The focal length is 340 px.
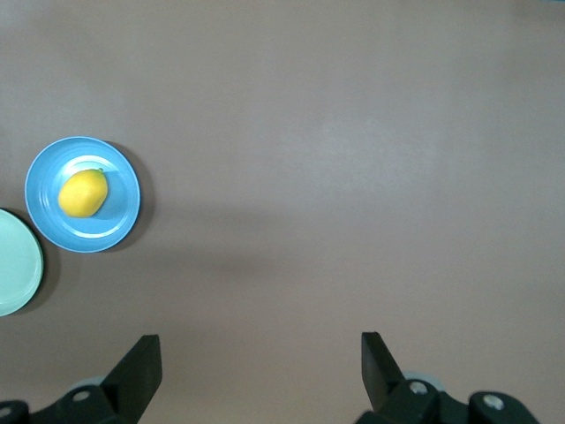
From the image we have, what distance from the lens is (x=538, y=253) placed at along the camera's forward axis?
58.3 centimetres

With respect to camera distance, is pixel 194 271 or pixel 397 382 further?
pixel 194 271

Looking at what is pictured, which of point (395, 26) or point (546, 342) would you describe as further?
point (546, 342)

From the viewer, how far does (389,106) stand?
56.9 cm

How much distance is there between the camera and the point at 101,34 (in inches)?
22.58

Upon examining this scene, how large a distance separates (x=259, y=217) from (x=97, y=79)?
0.365 metres

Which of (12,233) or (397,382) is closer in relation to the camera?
(397,382)

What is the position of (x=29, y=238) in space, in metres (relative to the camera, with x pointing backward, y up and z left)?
(-0.588, -0.043, 0.444)

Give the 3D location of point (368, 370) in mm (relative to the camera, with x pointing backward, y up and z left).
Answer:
(-137, -63, -34)

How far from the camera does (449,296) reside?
1.949ft

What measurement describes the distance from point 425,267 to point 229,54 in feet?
1.615

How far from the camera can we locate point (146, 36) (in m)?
0.572

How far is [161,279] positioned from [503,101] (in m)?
0.659

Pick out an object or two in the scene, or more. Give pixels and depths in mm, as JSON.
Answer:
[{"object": "blue plate", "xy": [110, 231], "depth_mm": 590}, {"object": "lemon", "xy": [84, 192], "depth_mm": 536}]

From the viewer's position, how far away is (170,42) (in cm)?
57.1

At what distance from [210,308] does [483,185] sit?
0.518 metres

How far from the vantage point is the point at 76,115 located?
0.587 metres

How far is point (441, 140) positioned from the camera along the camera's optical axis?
57.2 cm
